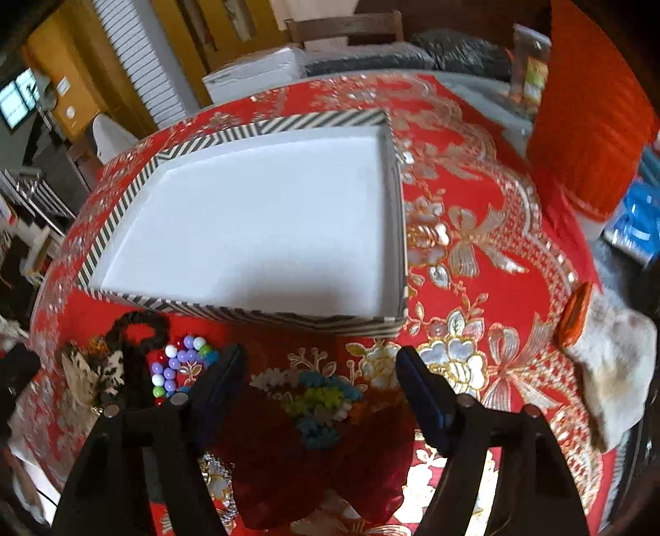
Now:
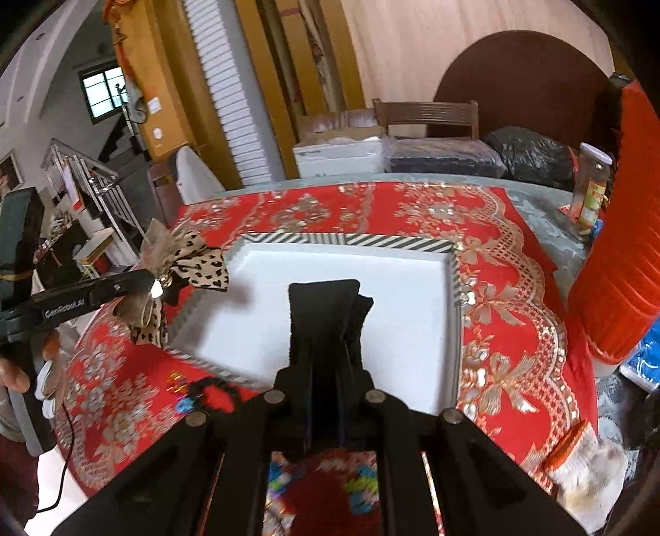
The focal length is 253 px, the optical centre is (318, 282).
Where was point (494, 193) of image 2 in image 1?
[422, 78]
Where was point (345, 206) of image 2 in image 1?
[258, 110]
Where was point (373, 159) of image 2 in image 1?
[287, 70]
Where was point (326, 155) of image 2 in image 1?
[237, 76]
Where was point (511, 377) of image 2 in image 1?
[481, 232]
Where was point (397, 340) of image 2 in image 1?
[322, 207]
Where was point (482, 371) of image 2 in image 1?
[441, 228]
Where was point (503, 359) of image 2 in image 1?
[464, 213]
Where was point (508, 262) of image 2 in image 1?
[447, 128]
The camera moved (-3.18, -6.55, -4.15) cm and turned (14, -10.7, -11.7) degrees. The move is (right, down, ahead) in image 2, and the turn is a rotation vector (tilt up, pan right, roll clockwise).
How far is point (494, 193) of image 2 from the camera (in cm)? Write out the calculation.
Same point in image 1: (422, 78)
Lens distortion: too large to triangulate
Depth by eye ≈ 41.0 cm
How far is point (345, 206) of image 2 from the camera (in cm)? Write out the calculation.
Same point in image 1: (258, 110)
Lens distortion: too large to triangulate
Depth by eye ≈ 47.6 cm
